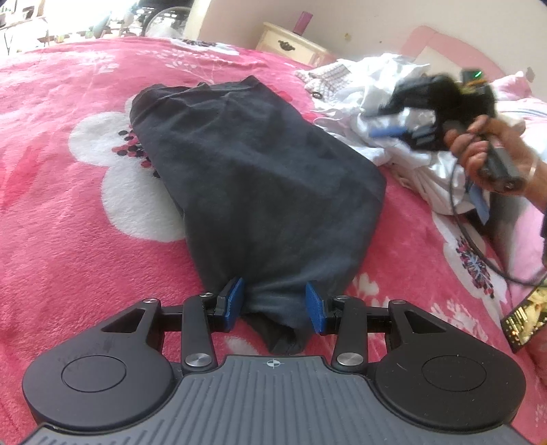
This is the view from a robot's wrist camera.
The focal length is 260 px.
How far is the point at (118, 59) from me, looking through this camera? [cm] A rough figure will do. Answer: 30
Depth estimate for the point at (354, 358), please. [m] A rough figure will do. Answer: 0.06
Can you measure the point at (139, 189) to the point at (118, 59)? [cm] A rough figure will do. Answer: 33
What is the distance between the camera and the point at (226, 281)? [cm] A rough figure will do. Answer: 14
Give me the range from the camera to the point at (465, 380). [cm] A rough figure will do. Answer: 4
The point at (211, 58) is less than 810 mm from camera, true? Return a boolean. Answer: true
